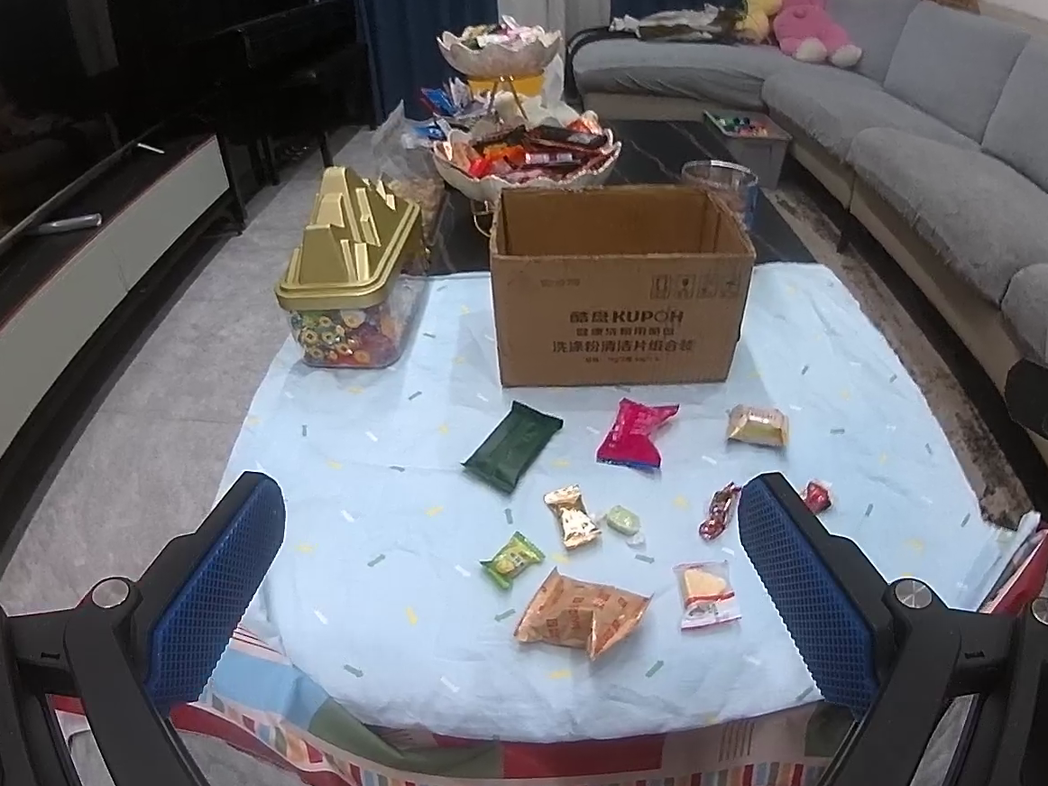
**Question:** Is the cardboard box near (615, 286) down or up from the light blue cloth near (374, 583) as it appears in the image?
A. up
B. down
**Answer:** A. up

**Question:** left or right: which way does the cardboard box near (615, 286) go to reach the light blue cloth near (374, 583)?
A. right
B. left
**Answer:** B. left

**Question:** With the gripper camera view in mind, would the cardboard box near (615, 286) be wider than 100 mm?
A. Yes
B. No
**Answer:** A. Yes

